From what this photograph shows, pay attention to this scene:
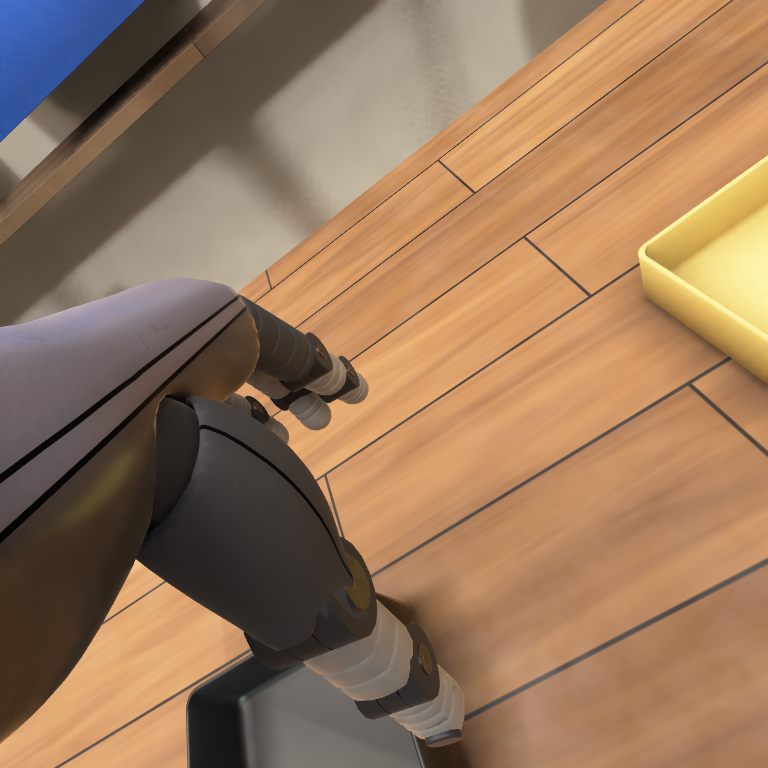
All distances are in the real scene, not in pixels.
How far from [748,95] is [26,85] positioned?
1454 millimetres

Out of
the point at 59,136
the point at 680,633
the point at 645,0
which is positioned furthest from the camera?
the point at 59,136

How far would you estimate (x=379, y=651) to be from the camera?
101mm

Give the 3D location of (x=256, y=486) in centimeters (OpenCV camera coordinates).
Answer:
(-2.1, 1.6, 7.6)

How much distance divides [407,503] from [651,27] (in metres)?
0.540

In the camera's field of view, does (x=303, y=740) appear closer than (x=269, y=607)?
No

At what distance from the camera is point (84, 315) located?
7.7cm

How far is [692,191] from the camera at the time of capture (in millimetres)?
365

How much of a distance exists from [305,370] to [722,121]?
0.429m

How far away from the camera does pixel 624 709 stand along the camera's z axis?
0.770ft

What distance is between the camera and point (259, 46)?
161.6cm

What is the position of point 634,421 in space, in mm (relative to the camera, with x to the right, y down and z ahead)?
(159, 24, 301)

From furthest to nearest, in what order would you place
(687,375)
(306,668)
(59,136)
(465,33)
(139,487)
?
(465,33)
(59,136)
(306,668)
(687,375)
(139,487)

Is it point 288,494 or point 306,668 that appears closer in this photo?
point 288,494

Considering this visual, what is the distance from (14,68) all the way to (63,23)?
0.159m

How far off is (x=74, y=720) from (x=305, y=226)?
6.411 feet

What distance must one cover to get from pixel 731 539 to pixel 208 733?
0.331 metres

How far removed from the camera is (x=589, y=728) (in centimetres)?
23.8

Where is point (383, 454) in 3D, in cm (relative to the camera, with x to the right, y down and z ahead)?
(0.0, 5.8, 38.9)

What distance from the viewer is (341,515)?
379 millimetres

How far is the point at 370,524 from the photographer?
362 millimetres

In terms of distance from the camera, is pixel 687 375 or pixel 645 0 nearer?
pixel 687 375

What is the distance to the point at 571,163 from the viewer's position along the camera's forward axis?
1.469 ft
